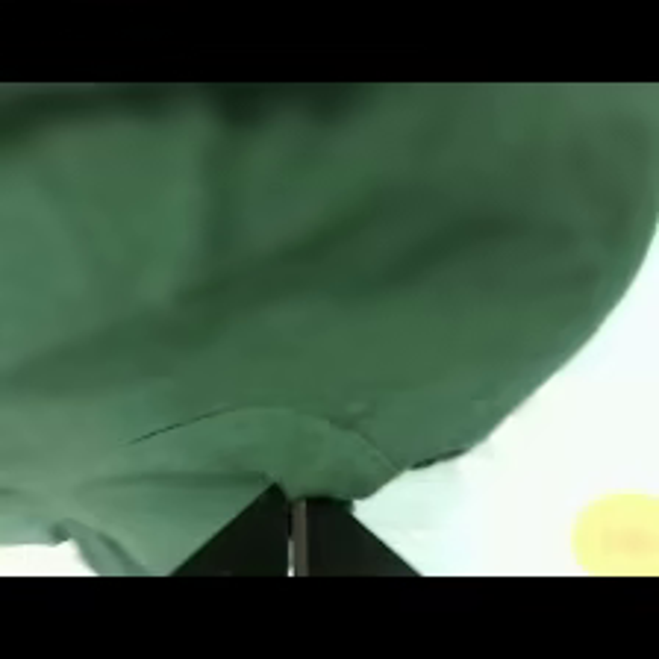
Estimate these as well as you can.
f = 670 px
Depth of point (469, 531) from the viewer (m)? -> 0.270 metres
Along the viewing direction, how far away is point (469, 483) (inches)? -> 10.4 inches
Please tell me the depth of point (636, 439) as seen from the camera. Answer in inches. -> 9.3 inches
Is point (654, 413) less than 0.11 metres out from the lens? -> No
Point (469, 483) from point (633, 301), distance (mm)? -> 90 millimetres
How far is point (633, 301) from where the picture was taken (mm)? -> 225 millimetres
